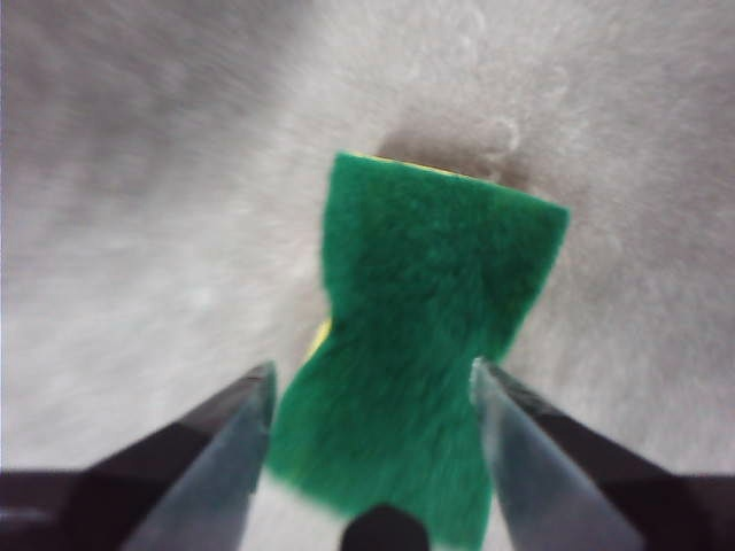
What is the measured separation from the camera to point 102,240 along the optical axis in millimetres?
195

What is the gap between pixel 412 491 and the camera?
147 mm

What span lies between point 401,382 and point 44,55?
0.182 meters

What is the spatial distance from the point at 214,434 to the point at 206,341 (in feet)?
0.344

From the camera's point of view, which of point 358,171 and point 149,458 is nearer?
point 149,458

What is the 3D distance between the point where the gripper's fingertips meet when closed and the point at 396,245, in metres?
0.037

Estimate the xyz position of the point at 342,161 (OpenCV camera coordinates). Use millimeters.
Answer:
(-10, -33, 152)

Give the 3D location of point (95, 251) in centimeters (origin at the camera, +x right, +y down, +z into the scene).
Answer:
(-10.5, -0.8, 19.5)

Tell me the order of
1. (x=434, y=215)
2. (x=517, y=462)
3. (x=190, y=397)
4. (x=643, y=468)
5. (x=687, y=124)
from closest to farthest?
(x=643, y=468), (x=517, y=462), (x=434, y=215), (x=687, y=124), (x=190, y=397)

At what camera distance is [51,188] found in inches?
7.75

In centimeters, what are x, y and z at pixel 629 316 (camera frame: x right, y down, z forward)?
(8.4, 1.4, 17.2)

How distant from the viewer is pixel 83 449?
19.6 centimetres

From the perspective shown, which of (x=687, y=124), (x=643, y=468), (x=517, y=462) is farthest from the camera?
(x=687, y=124)

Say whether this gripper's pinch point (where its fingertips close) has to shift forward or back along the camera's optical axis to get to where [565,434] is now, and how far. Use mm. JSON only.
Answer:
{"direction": "back", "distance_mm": 40}

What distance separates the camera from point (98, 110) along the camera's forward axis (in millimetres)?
195

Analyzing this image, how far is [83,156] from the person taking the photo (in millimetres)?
195

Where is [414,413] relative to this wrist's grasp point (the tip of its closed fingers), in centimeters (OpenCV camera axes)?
(1.1, 1.5, 1.6)

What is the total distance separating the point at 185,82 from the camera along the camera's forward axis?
0.191 m

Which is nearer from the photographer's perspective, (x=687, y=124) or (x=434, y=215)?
(x=434, y=215)

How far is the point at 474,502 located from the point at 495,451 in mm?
39

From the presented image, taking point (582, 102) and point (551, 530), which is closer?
point (551, 530)

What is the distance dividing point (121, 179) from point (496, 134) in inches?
5.42

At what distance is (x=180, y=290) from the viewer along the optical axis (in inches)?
7.53

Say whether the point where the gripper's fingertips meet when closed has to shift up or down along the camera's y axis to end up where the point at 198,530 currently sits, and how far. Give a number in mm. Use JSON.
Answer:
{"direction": "down", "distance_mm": 17}

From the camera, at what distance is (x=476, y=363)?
131mm

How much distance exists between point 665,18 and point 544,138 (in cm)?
5.5

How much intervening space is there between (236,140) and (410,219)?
0.266 ft
